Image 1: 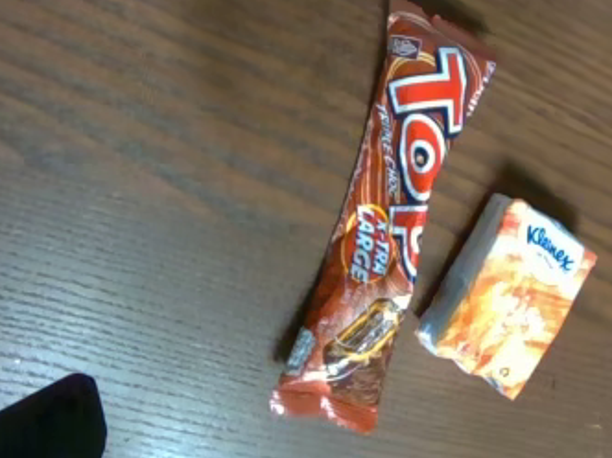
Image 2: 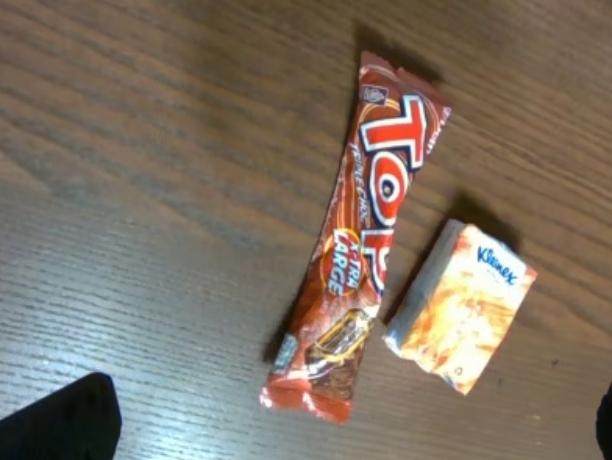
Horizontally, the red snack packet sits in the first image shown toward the right.
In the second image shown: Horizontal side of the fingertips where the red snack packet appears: right
